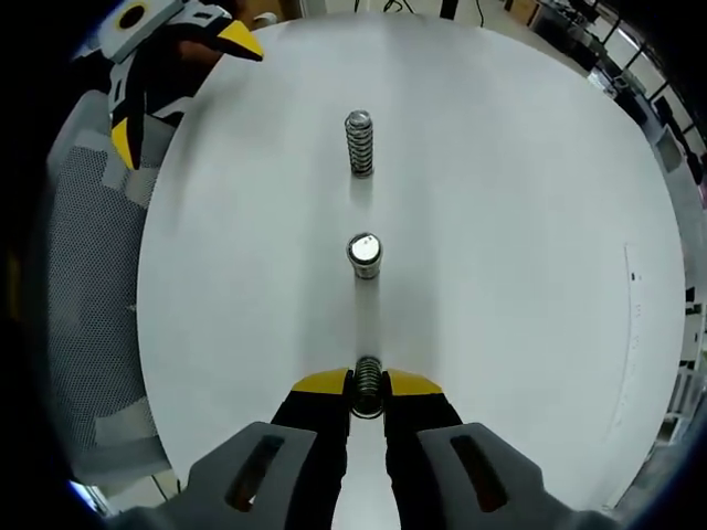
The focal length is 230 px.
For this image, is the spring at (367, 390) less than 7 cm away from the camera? no
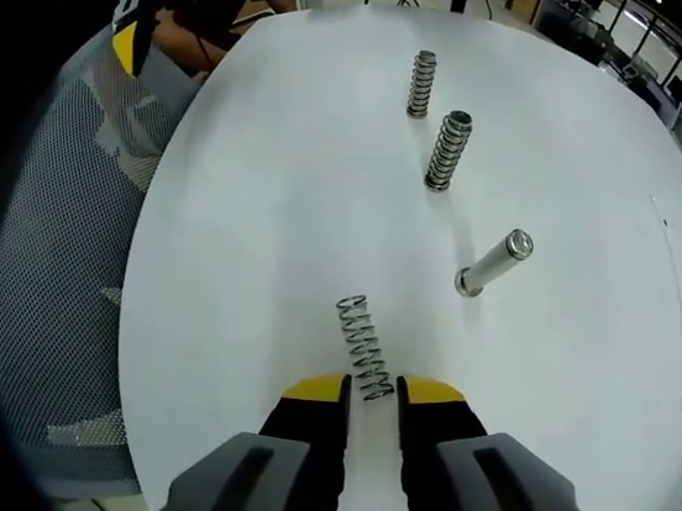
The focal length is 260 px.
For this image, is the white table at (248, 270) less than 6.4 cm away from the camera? no
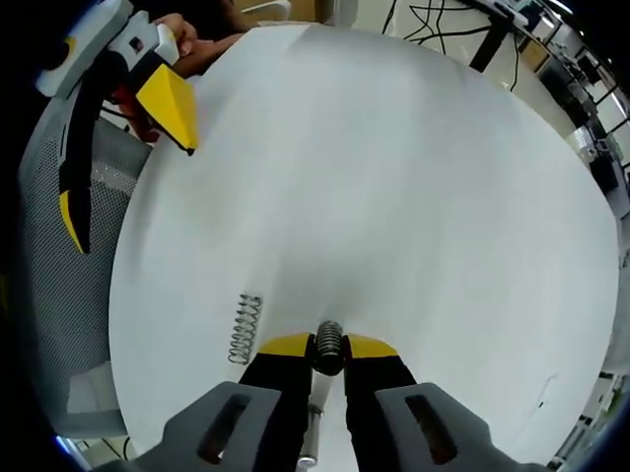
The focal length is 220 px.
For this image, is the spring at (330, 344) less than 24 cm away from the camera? yes
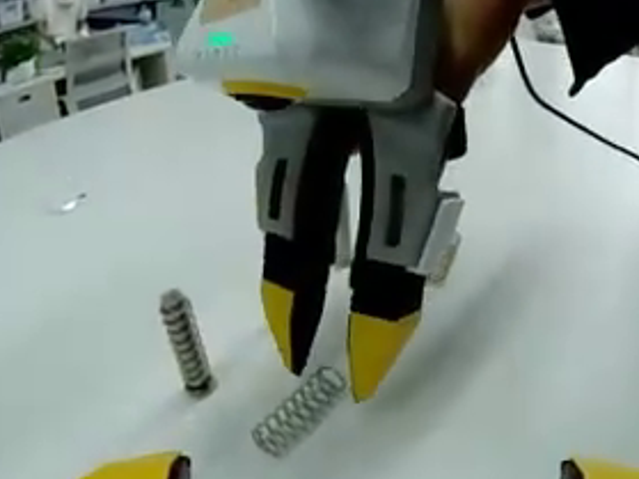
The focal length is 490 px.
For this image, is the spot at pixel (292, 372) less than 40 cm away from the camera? yes
